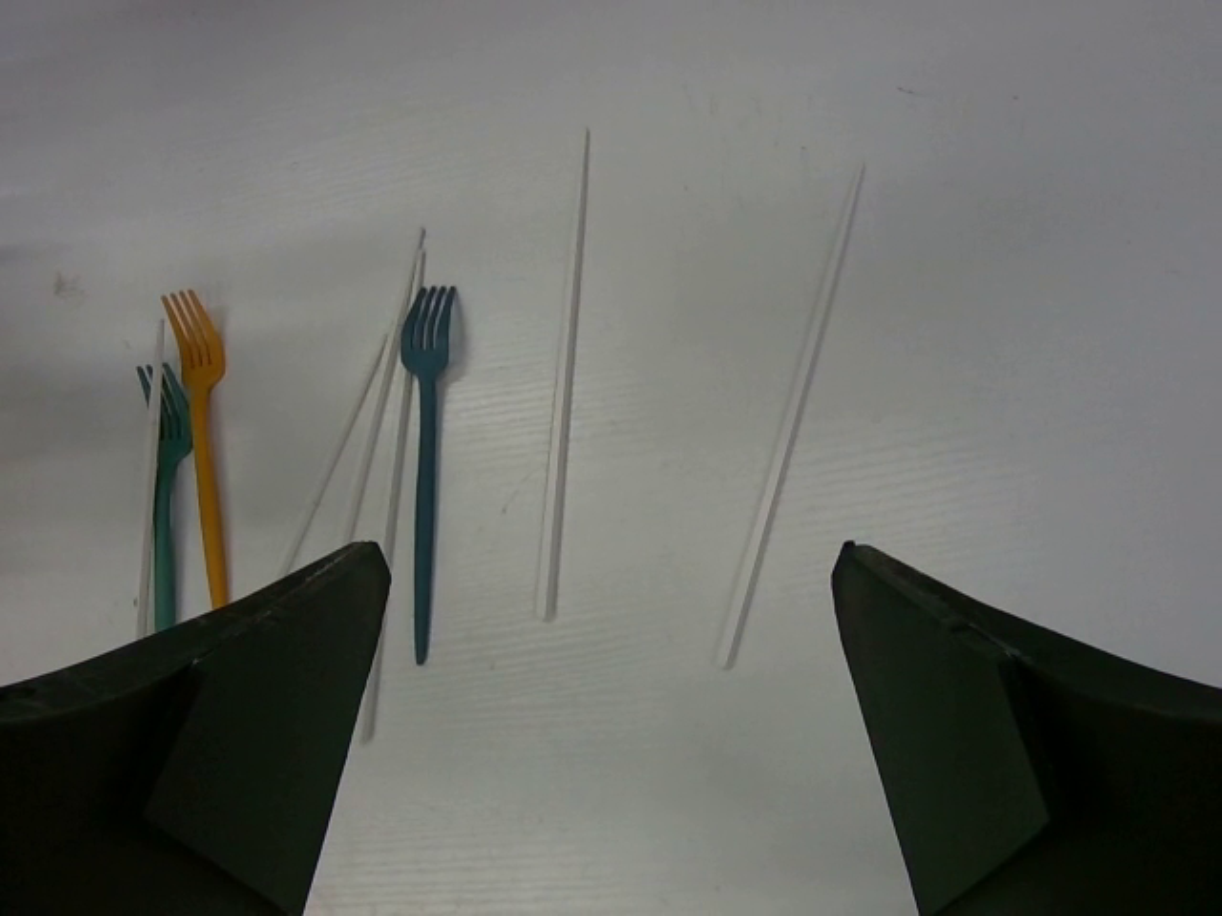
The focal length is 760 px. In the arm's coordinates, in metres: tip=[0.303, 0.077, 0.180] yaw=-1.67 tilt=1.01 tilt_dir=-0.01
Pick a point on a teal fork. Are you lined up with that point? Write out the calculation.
Teal fork: at (176, 411)
Going straight down, the gripper lands at: (671, 565)
Gap right in the image ≈ -0.243 m
Gap up in the image ≈ 0.077 m
Image right, in the arm's axes = (cos(yaw), sin(yaw)) = (cos(-1.67), sin(-1.67)) = (-0.099, -0.995)
Image up, in the arm's axes = (-sin(yaw), cos(yaw)) = (0.995, -0.099)
Move = gap right * image right + gap up * image up = -0.243 * (-0.099, -0.995) + 0.077 * (0.995, -0.099) = (0.101, 0.234) m
Target = tip + move = (0.303, 0.077) + (0.101, 0.234) = (0.404, 0.311) m
Length of the move = sqrt(0.101^2 + 0.234^2) = 0.255 m
Lined up (within 0.02 m)? 0.255 >= 0.02, so no
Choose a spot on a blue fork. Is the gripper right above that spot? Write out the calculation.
Blue fork: at (426, 329)
Going straight down, the gripper lands at: (671, 565)
Gap right in the image ≈ -0.110 m
Gap up in the image ≈ 0.109 m
Image right, in the arm's axes = (cos(yaw), sin(yaw)) = (cos(-1.67), sin(-1.67)) = (-0.099, -0.995)
Image up, in the arm's axes = (-sin(yaw), cos(yaw)) = (0.995, -0.099)
Move = gap right * image right + gap up * image up = -0.110 * (-0.099, -0.995) + 0.109 * (0.995, -0.099) = (0.119, 0.099) m
Target = tip + move = (0.303, 0.077) + (0.119, 0.099) = (0.422, 0.176) m
Length of the move = sqrt(0.119^2 + 0.099^2) = 0.155 m
Lined up (within 0.02 m)? 0.155 >= 0.02, so no
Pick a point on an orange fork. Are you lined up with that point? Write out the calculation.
Orange fork: at (201, 348)
Going straight down, the gripper lands at: (671, 565)
Gap right in the image ≈ -0.231 m
Gap up in the image ≈ 0.109 m
Image right, in the arm's axes = (cos(yaw), sin(yaw)) = (cos(-1.67), sin(-1.67)) = (-0.099, -0.995)
Image up, in the arm's axes = (-sin(yaw), cos(yaw)) = (0.995, -0.099)
Move = gap right * image right + gap up * image up = -0.231 * (-0.099, -0.995) + 0.109 * (0.995, -0.099) = (0.131, 0.219) m
Target = tip + move = (0.303, 0.077) + (0.131, 0.219) = (0.434, 0.296) m
Length of the move = sqrt(0.131^2 + 0.219^2) = 0.255 m
Lined up (within 0.02 m)? 0.255 >= 0.02, so no
